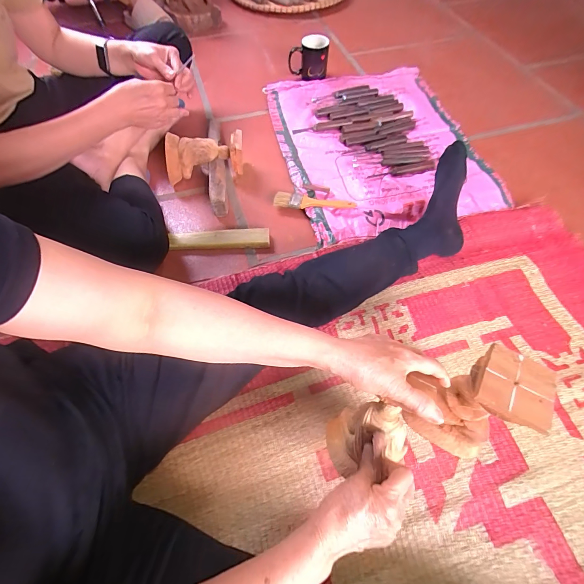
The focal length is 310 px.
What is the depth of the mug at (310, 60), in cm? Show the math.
Opposite edges: (309, 34), (309, 80)
Real span ≈ 13.5 cm
Span in the image = 80 − 34 = 46 px
Distance = focal length × real span ÷ span in the image = 310 × 13.5 ÷ 46 = 91.0 cm
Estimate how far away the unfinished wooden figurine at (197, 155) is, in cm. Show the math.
Opposite edges: (165, 157), (242, 157)
Real span ≈ 18.0 cm
Span in the image = 242 − 165 = 77 px
Distance = focal length × real span ÷ span in the image = 310 × 18.0 ÷ 77 = 72.5 cm
